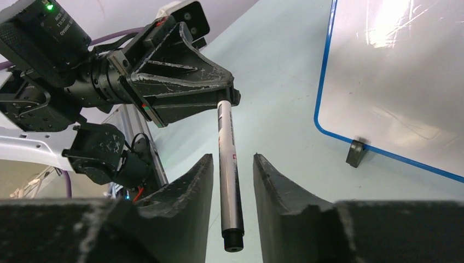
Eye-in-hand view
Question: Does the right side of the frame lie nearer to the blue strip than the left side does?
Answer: yes

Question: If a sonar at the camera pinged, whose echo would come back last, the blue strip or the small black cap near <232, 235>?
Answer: the blue strip

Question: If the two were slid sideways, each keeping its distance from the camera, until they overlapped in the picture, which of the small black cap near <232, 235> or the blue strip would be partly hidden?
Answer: the blue strip

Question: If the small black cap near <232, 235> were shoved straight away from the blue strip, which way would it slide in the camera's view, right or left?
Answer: left

